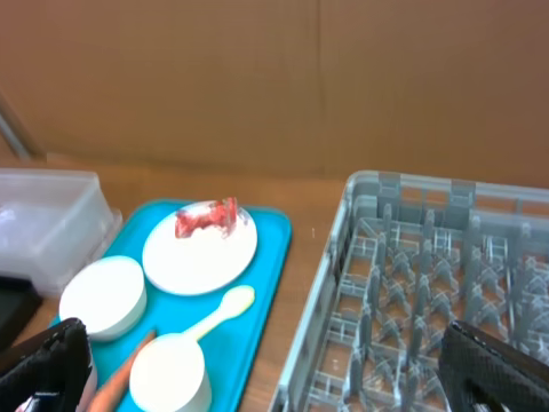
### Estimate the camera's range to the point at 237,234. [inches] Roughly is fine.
24 inches

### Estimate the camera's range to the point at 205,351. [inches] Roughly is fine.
19 inches

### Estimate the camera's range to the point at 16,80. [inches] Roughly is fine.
32 inches

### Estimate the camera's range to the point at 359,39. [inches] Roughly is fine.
21 inches

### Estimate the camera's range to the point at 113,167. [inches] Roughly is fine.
33 inches

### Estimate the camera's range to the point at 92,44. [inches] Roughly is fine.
26 inches

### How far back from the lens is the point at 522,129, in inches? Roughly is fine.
21 inches

